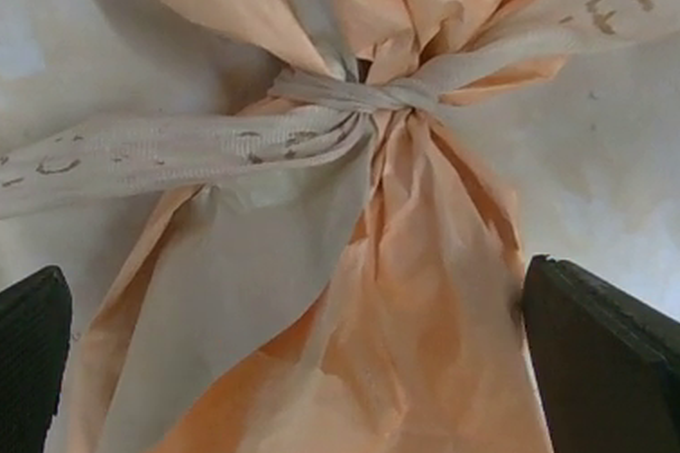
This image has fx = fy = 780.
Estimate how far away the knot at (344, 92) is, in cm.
17.4
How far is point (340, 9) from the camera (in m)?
0.154
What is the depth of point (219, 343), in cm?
15.1
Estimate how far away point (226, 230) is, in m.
0.162
